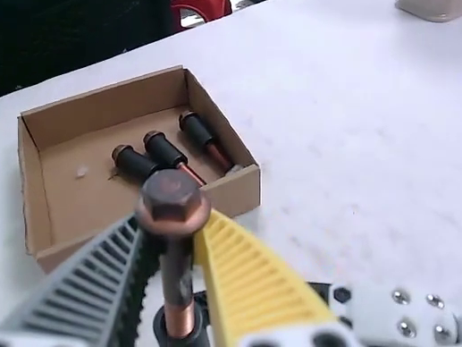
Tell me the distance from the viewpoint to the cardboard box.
I'd estimate 0.325 meters.

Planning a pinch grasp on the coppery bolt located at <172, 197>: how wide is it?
Close to 0.016 meters.

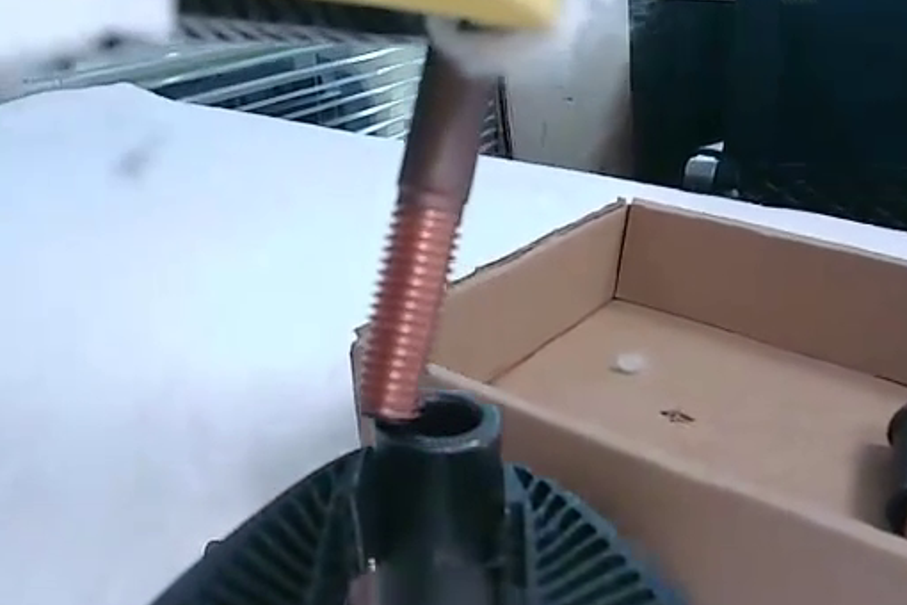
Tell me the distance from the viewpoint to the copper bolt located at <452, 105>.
I'd estimate 0.105 meters.

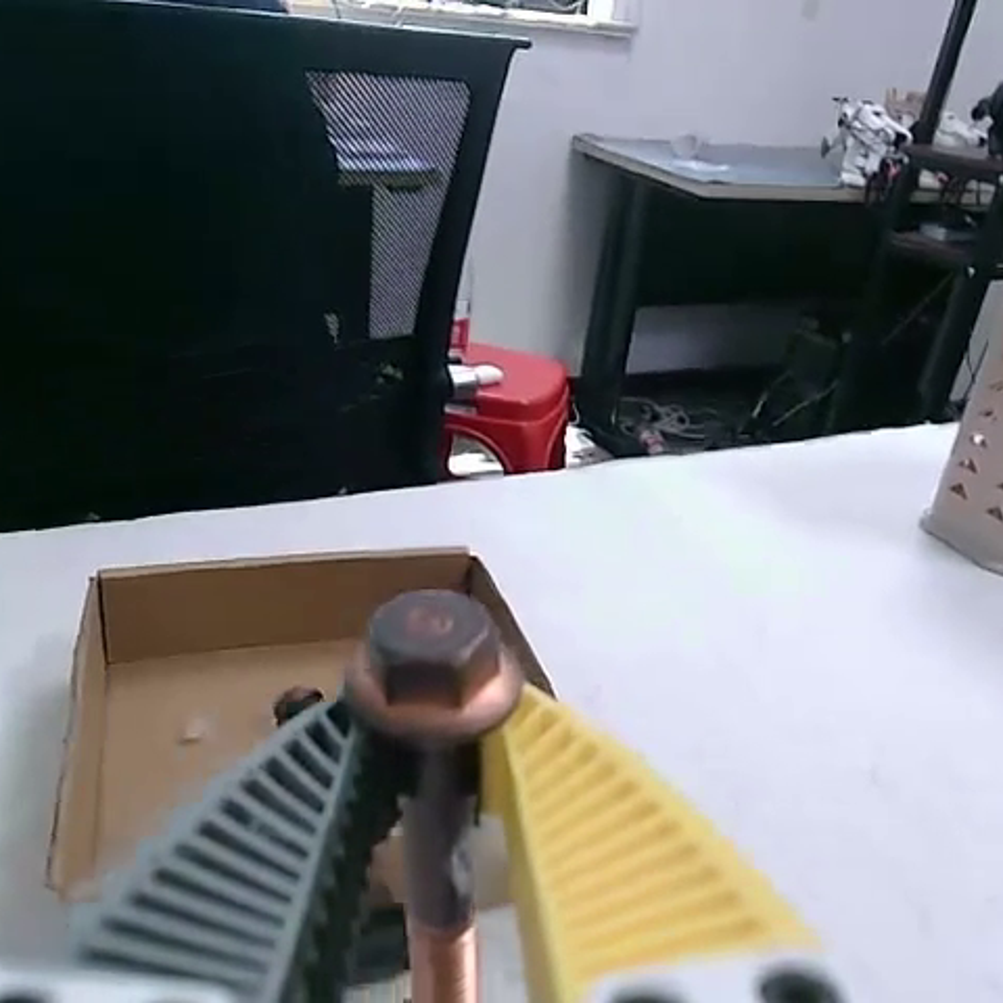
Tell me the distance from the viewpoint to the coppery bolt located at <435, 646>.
I'd estimate 0.111 meters.

